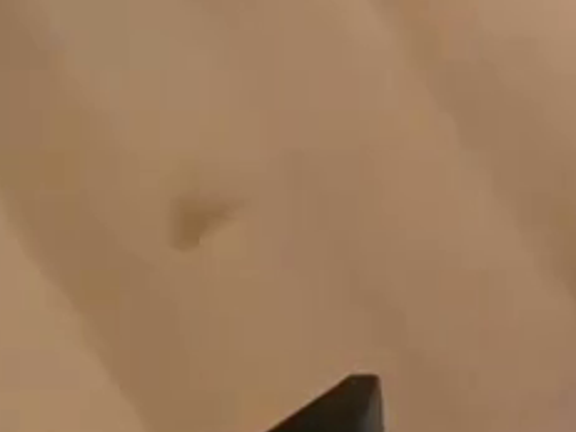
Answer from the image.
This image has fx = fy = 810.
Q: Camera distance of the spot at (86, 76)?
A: 289 millimetres.
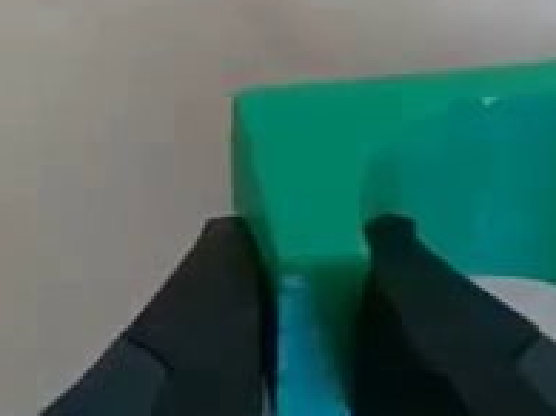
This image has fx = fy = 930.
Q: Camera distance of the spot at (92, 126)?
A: 160 millimetres.
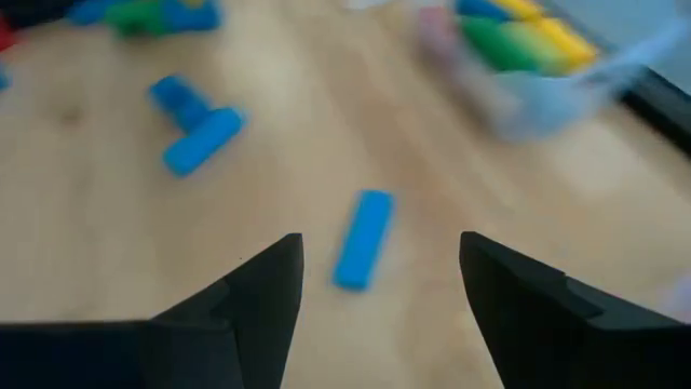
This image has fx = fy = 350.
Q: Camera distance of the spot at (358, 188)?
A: 297 millimetres.
